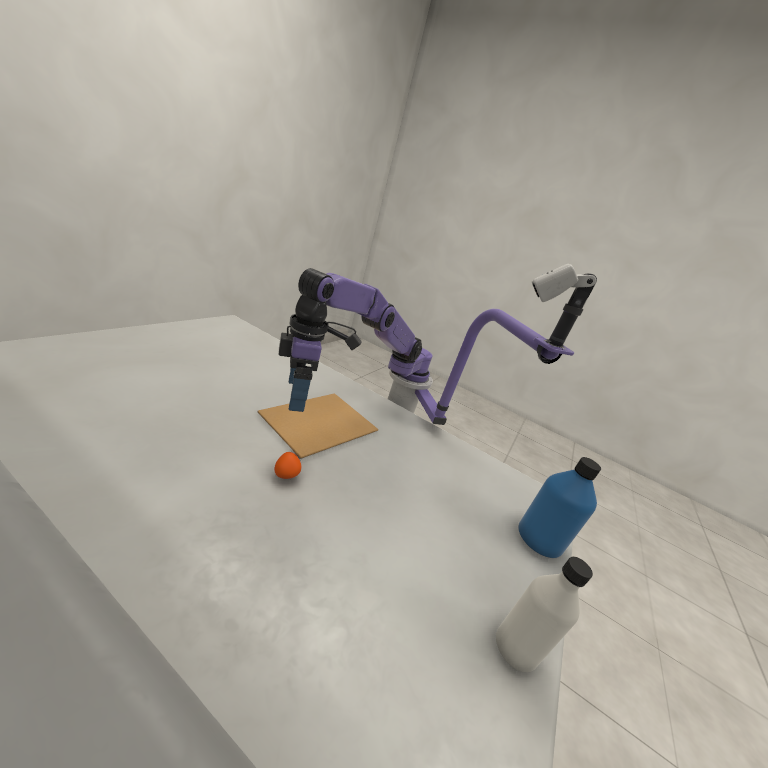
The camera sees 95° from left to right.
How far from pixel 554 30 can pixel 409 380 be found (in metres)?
3.354

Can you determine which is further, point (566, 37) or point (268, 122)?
point (566, 37)

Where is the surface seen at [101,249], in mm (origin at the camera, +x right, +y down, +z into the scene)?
(-1521, -724, 1897)

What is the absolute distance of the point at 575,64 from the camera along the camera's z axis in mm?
2732

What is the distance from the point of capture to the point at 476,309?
3.600 m

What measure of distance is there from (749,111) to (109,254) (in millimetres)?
4129

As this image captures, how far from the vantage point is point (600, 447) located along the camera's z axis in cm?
335.4

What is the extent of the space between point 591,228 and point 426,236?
149.6 cm

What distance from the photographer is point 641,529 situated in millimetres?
2514

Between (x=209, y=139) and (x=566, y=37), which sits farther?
(x=566, y=37)

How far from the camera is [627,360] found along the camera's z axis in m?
3.065

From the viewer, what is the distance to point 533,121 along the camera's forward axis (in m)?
2.957

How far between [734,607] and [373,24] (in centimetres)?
466.9

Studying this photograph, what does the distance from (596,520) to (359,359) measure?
251.9 cm

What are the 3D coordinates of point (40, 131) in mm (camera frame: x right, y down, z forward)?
(-1487, -1093, 1525)

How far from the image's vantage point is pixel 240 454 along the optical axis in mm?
828

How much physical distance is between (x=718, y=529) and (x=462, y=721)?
3.490 m

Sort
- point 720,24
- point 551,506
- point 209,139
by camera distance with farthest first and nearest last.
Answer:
point 720,24
point 209,139
point 551,506

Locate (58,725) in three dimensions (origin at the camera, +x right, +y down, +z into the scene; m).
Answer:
(-0.251, 0.263, 0.272)

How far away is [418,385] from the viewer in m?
1.242

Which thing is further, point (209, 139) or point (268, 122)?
point (268, 122)

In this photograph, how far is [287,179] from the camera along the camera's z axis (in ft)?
8.798

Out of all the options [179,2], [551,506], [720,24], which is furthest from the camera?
[720,24]
